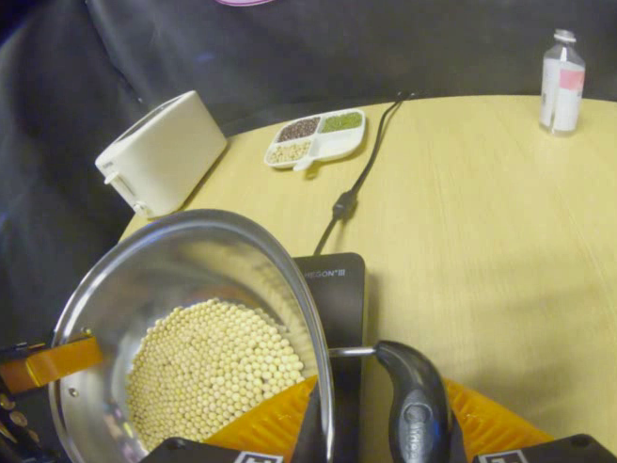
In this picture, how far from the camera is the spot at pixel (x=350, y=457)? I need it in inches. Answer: Approximately 5.0 inches.
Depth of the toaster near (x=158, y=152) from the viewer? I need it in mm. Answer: Approximately 395 millimeters.
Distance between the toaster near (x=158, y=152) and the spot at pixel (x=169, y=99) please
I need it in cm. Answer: Approximately 30.7 centimeters.
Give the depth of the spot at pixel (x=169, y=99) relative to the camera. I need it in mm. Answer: Approximately 586 millimeters.
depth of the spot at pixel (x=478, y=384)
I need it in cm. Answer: Approximately 17.3 centimeters.
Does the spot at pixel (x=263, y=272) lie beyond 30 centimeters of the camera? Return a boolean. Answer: False
